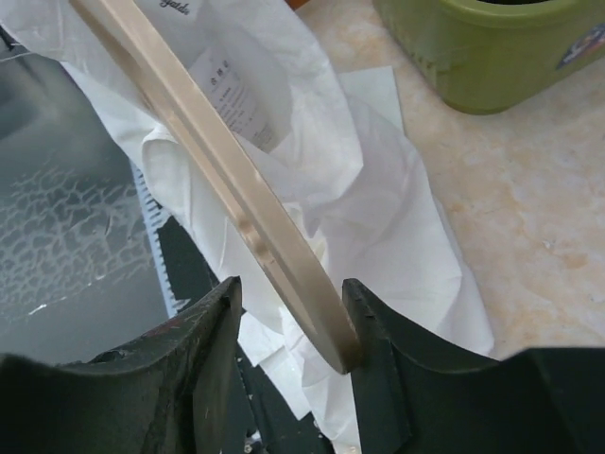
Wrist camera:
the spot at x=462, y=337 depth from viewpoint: 325 mm
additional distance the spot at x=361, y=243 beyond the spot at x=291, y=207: 87 mm
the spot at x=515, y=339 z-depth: 336 mm
